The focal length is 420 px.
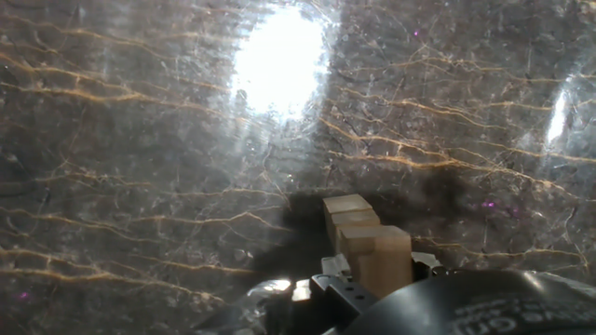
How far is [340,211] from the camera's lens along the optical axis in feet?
0.880

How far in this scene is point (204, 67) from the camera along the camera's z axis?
1.080 ft

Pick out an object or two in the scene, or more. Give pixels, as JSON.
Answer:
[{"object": "blocks", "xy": [358, 236]}]

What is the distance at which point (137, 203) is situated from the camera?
0.337m

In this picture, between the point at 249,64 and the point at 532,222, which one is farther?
the point at 532,222

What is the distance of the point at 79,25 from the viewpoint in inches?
12.67

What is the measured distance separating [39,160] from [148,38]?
0.128m

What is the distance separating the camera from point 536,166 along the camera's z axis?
0.348m

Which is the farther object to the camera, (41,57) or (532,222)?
(532,222)

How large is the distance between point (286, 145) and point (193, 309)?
15.4cm

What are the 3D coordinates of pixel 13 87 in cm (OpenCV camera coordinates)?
(-22.3, -6.4, 32.4)

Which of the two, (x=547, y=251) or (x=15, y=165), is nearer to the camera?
(x=15, y=165)

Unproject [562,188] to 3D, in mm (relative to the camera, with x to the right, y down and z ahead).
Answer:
(214, 15, 350)

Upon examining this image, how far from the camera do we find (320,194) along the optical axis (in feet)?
1.124

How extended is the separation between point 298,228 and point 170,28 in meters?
0.186

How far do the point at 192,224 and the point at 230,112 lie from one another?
9.6 cm

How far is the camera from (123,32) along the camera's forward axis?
1.063ft

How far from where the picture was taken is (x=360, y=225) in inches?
9.35
